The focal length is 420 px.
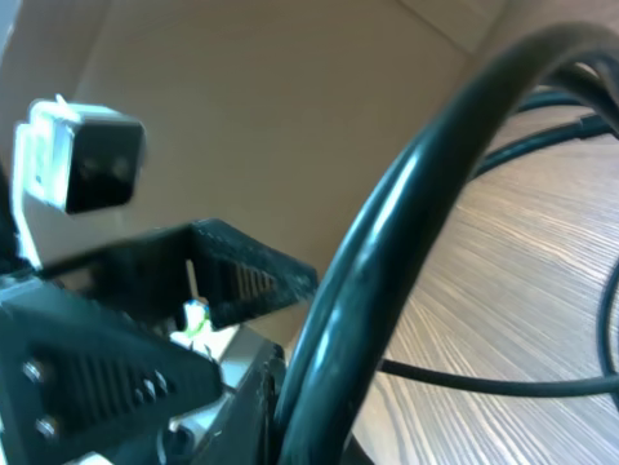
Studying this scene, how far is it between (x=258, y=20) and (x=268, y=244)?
41.4 centimetres

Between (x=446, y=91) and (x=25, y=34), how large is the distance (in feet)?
2.572

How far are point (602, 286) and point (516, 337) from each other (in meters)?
0.081

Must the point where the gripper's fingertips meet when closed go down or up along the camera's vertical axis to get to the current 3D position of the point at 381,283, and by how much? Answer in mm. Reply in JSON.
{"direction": "up", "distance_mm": 28}

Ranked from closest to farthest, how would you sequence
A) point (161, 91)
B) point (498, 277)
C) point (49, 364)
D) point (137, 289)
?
point (49, 364), point (137, 289), point (498, 277), point (161, 91)

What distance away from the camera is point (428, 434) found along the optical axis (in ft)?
1.342

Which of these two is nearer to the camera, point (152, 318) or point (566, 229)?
point (152, 318)

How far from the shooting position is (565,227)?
1.276 feet

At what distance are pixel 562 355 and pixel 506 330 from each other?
63 millimetres

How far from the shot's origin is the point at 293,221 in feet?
2.717

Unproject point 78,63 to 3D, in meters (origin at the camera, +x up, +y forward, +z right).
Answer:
(0.313, 0.748, -0.430)

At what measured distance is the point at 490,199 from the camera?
0.510m

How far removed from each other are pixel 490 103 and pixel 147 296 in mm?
194

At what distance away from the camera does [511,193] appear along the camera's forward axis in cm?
48.2

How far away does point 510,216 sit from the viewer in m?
0.465

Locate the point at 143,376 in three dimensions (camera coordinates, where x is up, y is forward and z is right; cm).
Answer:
(-4.4, 12.6, -5.1)

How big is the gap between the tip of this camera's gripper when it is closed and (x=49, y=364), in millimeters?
86

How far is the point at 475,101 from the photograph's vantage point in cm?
6.2

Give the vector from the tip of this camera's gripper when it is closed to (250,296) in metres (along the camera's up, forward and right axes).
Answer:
(0.000, 0.130, -0.027)

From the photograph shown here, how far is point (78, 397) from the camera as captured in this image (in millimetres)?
130

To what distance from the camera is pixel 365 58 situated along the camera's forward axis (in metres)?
0.756

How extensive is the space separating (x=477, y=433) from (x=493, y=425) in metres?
0.017

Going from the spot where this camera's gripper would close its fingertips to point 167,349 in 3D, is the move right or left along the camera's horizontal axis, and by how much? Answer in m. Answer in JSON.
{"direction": "left", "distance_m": 0.038}

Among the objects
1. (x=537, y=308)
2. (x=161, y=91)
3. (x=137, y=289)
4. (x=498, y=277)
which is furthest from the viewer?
(x=161, y=91)

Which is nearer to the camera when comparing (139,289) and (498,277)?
(139,289)

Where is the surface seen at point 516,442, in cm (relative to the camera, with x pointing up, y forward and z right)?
(-16.1, 32.7, 15.8)
